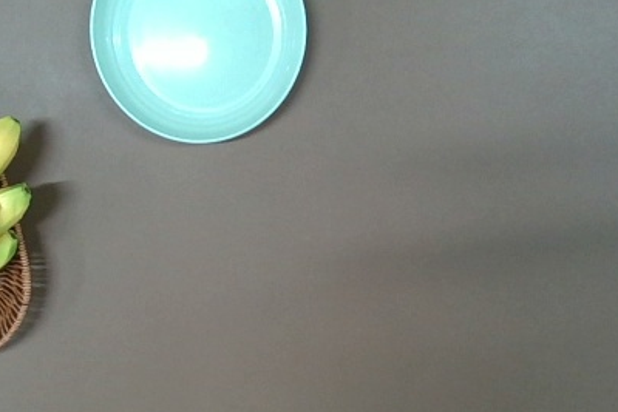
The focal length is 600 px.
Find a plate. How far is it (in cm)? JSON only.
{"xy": [198, 16], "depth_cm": 55.8}
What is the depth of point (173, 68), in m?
0.569
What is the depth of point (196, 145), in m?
0.592
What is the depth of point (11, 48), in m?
0.579
